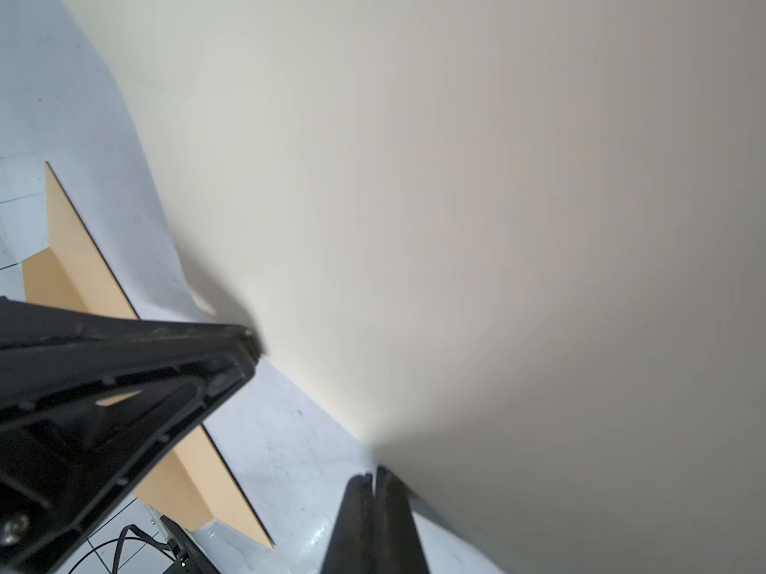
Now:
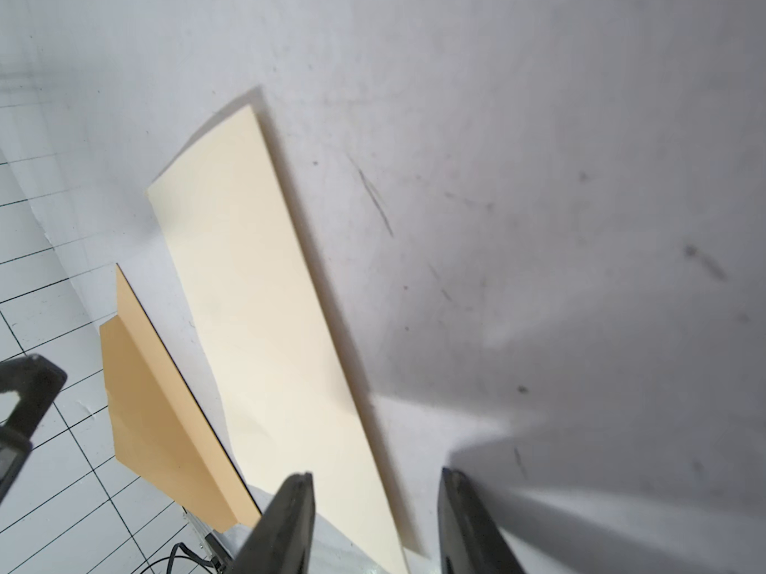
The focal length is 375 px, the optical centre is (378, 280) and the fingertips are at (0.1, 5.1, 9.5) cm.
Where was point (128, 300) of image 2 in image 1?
[65, 218]
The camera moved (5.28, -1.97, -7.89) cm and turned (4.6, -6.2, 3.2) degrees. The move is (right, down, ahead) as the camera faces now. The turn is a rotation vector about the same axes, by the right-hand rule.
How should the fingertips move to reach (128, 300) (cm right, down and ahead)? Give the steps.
Match in image 1: (65, 218)
Lens distortion: small, but non-square pixels can throw off triangulation
Depth ≈ 27.6 cm
Right of the camera = (x − centre x) × depth / focal length = (128 − 378) × 27.6 / 375 = -18.4 cm
Down from the camera = (y − centre y) × depth / focal length = (300 − 280) × 27.6 / 375 = 1.5 cm
Offset = (right, down, depth) − fingertips = (-18.4, 1.5, 27.6) − (0.1, 5.1, 9.5) = (-18.5, -3.6, 18.1) cm
Would closing now pinch that exact spot? no
